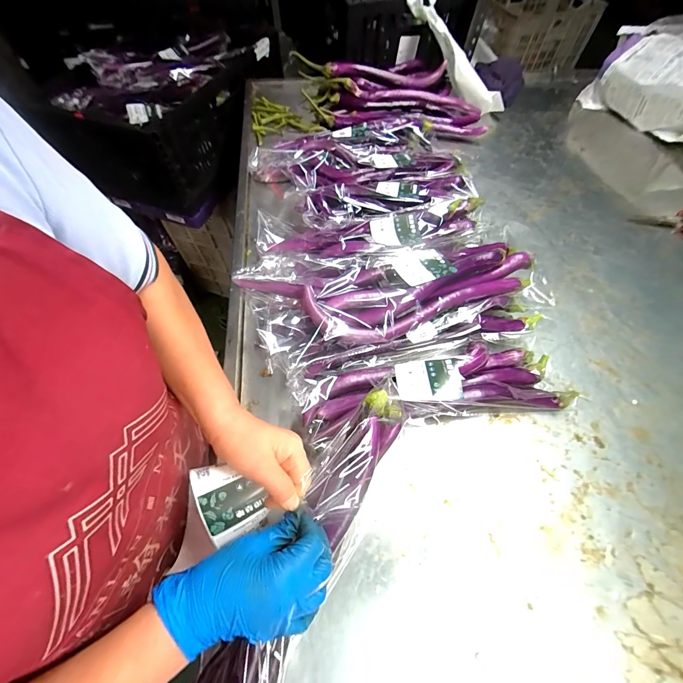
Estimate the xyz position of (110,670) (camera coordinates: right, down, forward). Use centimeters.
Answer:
(-15.2, 21.6, 21.4)

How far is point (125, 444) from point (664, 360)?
70.5 cm

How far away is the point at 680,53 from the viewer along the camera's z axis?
67.6cm

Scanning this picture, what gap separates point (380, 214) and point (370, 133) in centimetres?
28.3

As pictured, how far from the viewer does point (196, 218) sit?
91.0 centimetres

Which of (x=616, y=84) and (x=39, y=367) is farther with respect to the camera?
(x=616, y=84)

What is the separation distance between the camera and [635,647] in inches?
13.44

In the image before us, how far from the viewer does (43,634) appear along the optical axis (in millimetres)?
175

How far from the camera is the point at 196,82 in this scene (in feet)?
2.84

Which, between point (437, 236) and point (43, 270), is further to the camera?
point (437, 236)

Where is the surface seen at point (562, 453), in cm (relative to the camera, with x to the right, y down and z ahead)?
(29.9, 15.1, 43.9)

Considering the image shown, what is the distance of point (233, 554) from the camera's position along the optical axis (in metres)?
0.27

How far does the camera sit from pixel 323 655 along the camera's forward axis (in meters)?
0.34

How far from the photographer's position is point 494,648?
0.34m

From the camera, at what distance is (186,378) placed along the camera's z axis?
12.23 inches

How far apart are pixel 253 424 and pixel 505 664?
359 millimetres

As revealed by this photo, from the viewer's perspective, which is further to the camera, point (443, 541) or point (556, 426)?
point (556, 426)

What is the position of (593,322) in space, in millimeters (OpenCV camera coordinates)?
(413, -31, 534)

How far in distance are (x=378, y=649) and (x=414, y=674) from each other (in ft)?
0.13

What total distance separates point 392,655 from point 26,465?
377mm

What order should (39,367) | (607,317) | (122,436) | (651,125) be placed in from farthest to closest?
(651,125), (607,317), (122,436), (39,367)

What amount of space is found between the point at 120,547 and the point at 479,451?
0.40m

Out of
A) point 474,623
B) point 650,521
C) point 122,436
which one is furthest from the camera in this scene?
point 650,521
